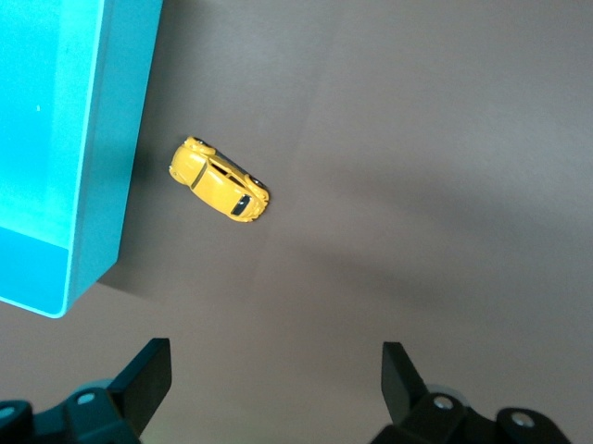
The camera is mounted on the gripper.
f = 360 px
Q1. From the image, estimate how long the car really is.
A1. Roughly 10.5cm.

Q2. How wide does the car measure?
A2. Roughly 5.1cm.

